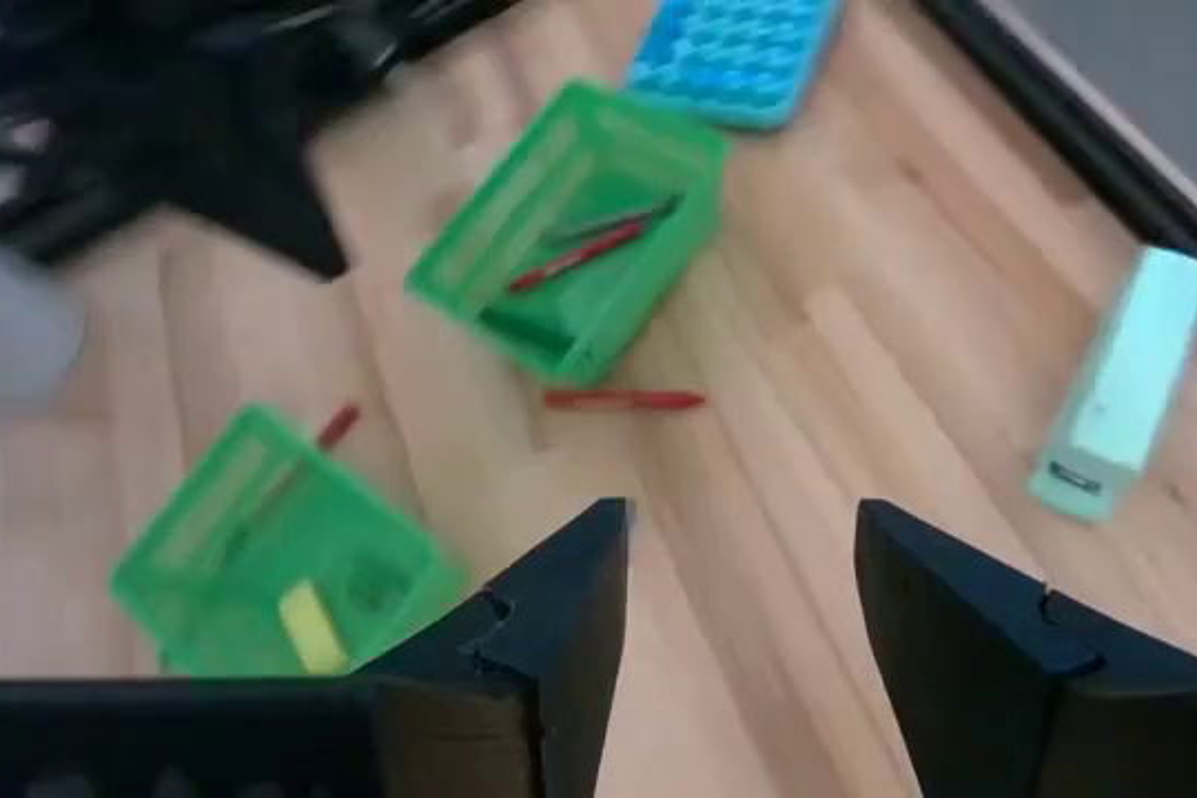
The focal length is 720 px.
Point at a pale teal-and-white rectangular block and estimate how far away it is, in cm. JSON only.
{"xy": [1120, 389], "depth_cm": 27.9}
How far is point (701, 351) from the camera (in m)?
0.39
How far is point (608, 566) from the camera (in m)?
0.09
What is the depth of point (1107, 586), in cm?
30.1
